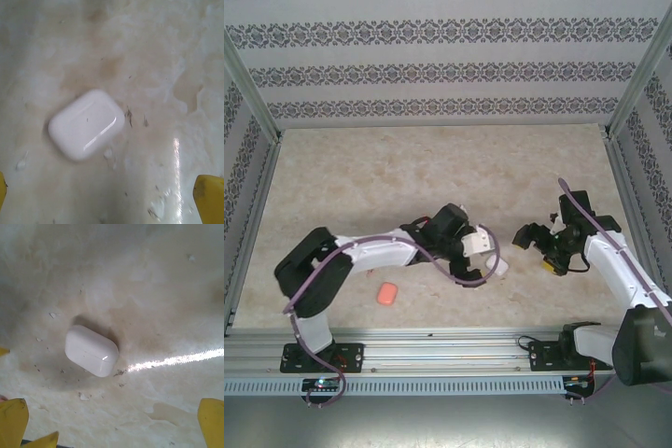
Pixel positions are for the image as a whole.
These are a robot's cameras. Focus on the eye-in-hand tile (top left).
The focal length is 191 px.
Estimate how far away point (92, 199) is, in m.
0.149
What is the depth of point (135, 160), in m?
0.160
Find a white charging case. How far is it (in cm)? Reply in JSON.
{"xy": [86, 124], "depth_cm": 14.8}
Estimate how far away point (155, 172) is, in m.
0.157
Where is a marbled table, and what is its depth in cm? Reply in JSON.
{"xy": [198, 49], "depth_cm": 20.1}
